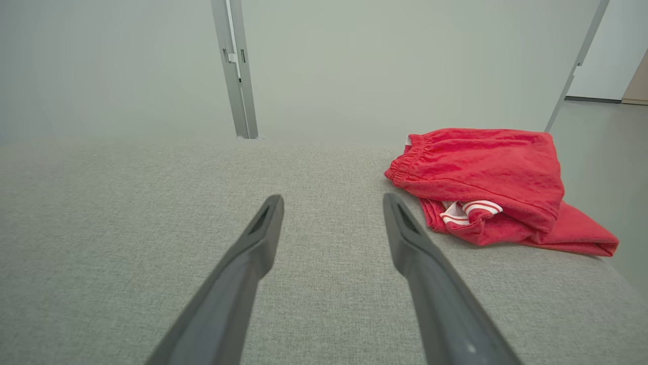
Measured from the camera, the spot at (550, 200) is 25 cm away.
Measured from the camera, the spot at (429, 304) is 7 cm away.
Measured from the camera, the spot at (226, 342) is 6 cm away.
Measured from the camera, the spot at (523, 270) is 24 cm away.
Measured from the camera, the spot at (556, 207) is 25 cm away.
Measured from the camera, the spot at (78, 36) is 69 cm away.
